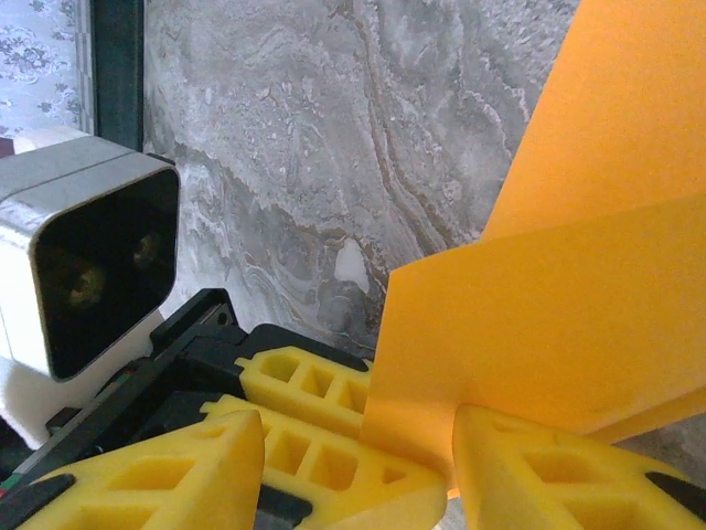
> quick q: the surface at (250, 133) under 5.7 inches from the cam? Reply YES or NO.
NO
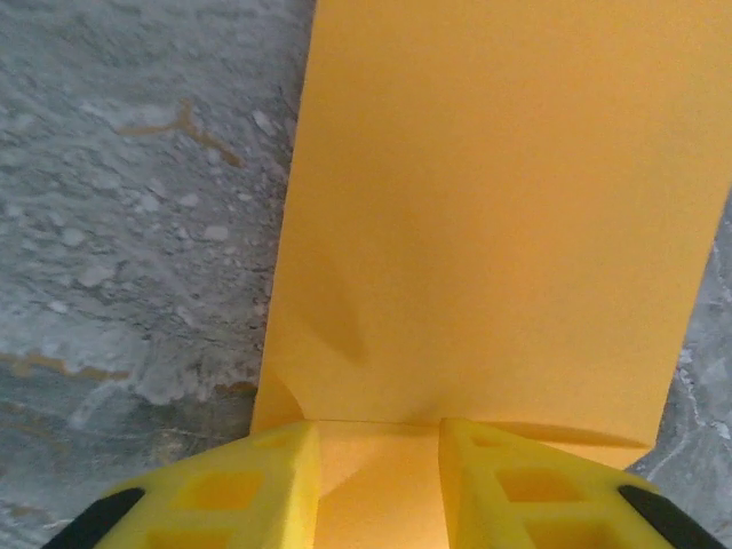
> quick q: the surface at (331, 444) under 9 inches from the cam? Reply YES or NO.
YES
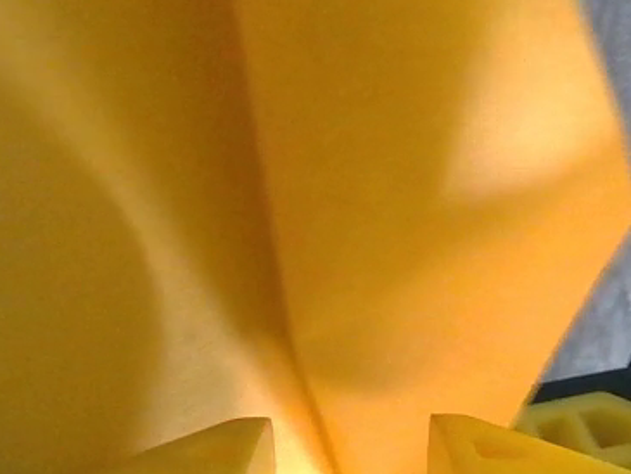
> quick q: the surface at (299, 248) under 8.6 inches from the cam? Reply YES or NO.
YES
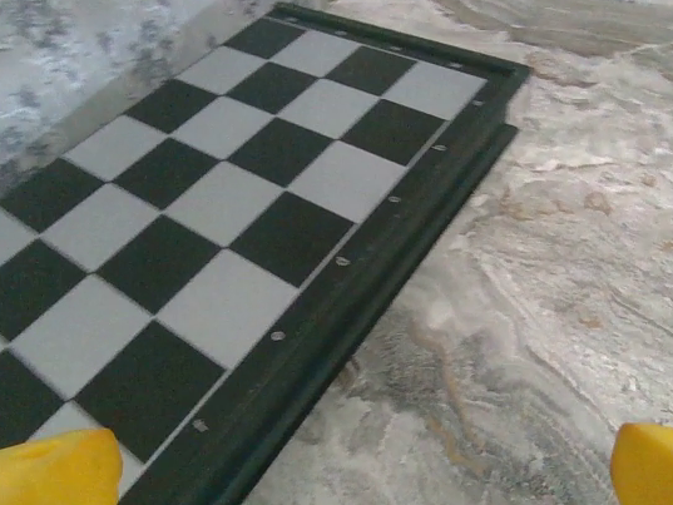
> quick q: the surface at (352, 370) under 10 inches from the cam? Reply YES or NO.
YES
